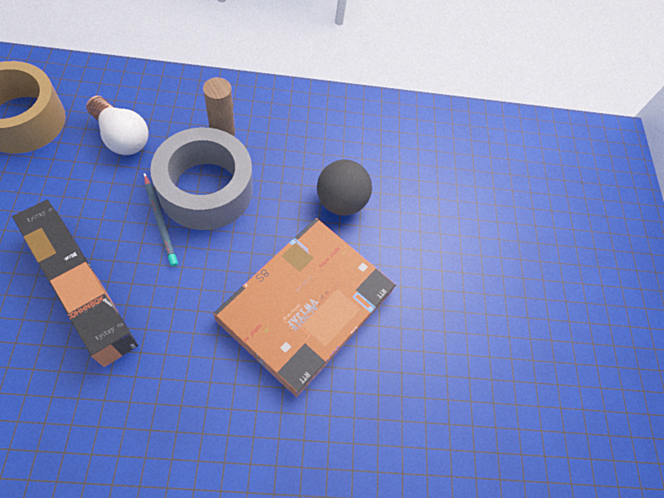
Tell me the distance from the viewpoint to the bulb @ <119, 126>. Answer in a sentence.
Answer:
The photo places the bulb @ <119, 126> at a depth of 0.605 m.
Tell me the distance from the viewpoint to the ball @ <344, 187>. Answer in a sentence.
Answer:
The photo places the ball @ <344, 187> at a depth of 0.591 m.
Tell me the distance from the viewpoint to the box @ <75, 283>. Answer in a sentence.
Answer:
The photo places the box @ <75, 283> at a depth of 0.524 m.
